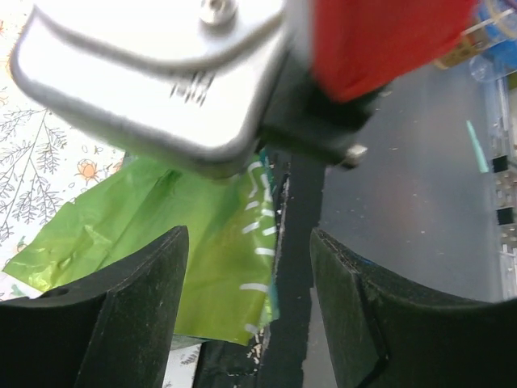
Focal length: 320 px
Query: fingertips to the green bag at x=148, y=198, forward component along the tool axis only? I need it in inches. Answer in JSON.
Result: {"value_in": 1.5}
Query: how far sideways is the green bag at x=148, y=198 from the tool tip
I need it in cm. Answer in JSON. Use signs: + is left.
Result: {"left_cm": 6.1}
